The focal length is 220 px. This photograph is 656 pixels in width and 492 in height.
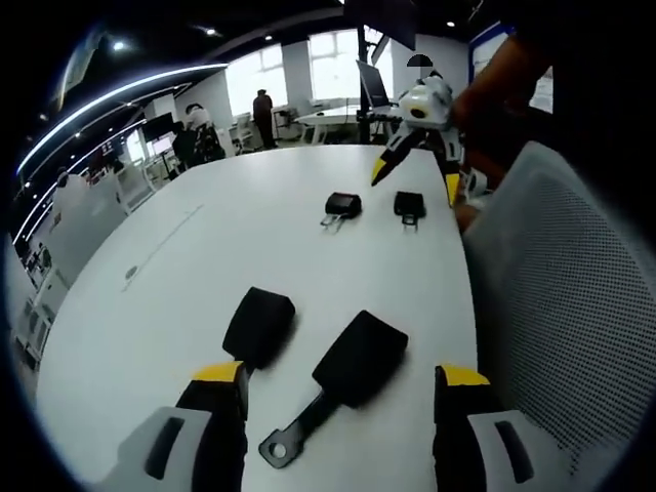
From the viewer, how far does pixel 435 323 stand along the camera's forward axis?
197mm

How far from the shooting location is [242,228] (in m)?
0.352

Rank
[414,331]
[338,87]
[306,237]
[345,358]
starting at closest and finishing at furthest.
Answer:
[345,358], [414,331], [306,237], [338,87]

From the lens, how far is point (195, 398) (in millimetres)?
60

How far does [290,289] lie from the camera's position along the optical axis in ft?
0.808

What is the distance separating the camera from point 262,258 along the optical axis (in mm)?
289

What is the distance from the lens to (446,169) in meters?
0.270

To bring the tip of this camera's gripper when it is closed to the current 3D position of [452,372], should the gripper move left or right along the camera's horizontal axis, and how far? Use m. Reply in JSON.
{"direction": "right", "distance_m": 0.054}

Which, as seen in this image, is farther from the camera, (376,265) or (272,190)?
(272,190)

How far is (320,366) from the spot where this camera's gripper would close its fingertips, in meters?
0.052

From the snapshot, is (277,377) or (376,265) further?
(376,265)

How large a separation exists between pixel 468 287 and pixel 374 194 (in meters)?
0.249

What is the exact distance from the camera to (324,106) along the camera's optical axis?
11.937 feet

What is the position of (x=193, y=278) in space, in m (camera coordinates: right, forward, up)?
(-0.213, 0.272, -0.027)

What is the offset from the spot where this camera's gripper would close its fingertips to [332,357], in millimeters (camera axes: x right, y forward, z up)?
(-6, 45, -19)

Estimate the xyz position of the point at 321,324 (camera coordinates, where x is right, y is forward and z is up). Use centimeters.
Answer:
(-1.5, 21.1, -6.4)

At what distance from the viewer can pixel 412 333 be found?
19.3 cm

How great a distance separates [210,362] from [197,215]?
1.210ft

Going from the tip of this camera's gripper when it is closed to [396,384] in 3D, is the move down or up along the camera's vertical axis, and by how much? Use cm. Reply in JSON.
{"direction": "down", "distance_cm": 4.9}

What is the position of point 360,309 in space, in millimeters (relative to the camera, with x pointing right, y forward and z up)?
(25, 220, -51)

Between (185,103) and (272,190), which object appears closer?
(272,190)

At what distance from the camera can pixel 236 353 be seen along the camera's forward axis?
0.168 m

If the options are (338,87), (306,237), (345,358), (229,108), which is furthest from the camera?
(229,108)

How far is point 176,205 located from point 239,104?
16.940ft

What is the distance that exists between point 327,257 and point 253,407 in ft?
0.643

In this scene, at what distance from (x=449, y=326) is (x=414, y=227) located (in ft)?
0.549

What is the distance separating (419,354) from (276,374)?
134 mm
